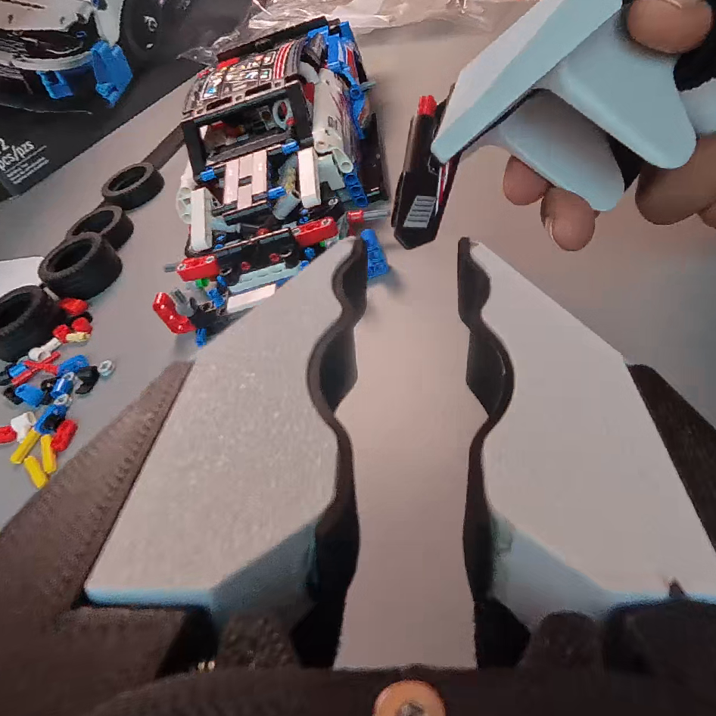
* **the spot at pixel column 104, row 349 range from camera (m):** 0.350
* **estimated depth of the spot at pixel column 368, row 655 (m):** 0.194
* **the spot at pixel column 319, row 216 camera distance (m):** 0.309
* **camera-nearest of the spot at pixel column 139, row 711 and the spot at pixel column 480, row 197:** spot at pixel column 139, row 711
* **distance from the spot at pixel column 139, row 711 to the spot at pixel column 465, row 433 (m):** 0.183
